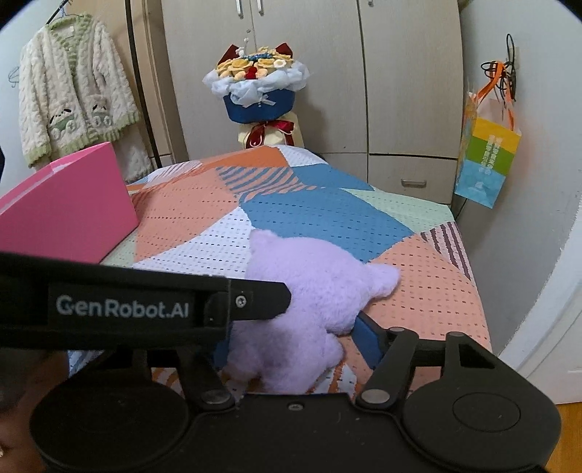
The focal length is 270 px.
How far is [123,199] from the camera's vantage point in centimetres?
26.4

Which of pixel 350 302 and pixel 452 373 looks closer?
pixel 452 373

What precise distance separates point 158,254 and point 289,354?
0.605 feet

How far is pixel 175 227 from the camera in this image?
27.3cm

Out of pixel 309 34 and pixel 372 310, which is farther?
pixel 309 34

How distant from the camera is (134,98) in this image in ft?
2.97

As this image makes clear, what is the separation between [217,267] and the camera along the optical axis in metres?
0.22

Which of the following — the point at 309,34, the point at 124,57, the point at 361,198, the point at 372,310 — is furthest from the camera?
the point at 124,57

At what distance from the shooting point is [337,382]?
132 millimetres

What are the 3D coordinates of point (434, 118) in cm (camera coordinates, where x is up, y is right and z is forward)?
(47.6, 48.2, 75.7)

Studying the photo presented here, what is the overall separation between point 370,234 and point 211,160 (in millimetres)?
373

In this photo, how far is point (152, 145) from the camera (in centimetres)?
76.5

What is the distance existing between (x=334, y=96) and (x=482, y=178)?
1.828 ft

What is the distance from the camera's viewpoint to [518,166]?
16.59 inches

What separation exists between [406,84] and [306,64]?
340 millimetres

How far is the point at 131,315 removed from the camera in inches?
2.28

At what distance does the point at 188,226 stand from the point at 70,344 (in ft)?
0.79

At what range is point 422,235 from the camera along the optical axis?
228mm

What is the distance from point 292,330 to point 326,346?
0.069 ft

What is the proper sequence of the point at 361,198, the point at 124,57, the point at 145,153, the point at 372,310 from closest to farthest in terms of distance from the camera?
1. the point at 372,310
2. the point at 361,198
3. the point at 124,57
4. the point at 145,153

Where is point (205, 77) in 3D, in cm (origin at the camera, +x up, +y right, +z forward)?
(48.9, -24.2, 59.3)

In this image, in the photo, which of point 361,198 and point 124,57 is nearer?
point 361,198

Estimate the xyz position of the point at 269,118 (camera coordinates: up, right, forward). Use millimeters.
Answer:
(374, -68, 666)
